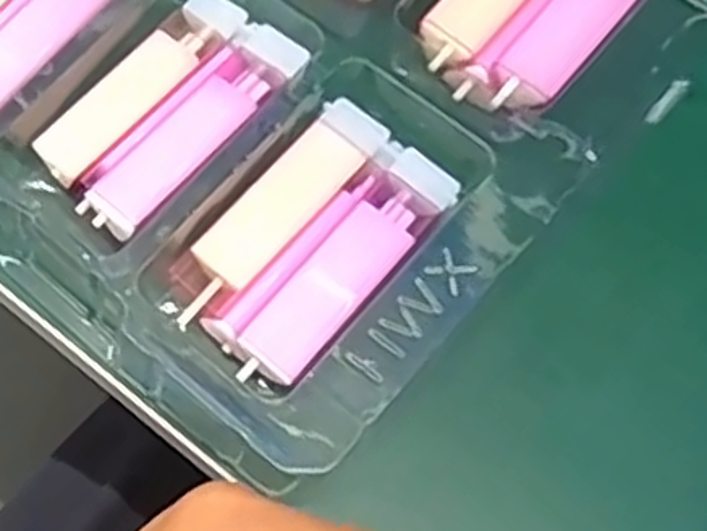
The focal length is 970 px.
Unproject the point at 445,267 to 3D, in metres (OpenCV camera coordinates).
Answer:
(0.020, 0.000, 0.238)

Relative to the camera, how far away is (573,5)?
0.912 feet

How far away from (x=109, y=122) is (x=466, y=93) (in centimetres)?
9.6

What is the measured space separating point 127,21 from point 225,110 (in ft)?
0.132

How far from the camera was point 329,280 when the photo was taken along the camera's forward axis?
0.243m

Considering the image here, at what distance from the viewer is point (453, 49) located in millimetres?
273

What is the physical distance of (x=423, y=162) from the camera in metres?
0.256

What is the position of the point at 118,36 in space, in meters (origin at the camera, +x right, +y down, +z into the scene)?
(-0.064, -0.063, 0.261)

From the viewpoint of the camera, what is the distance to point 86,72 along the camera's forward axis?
0.255 metres

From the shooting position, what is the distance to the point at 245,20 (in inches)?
10.43

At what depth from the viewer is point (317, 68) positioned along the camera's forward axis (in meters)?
0.253

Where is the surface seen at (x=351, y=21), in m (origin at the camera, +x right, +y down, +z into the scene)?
(-0.002, -0.071, 0.289)

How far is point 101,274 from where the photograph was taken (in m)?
0.227

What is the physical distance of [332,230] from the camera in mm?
248
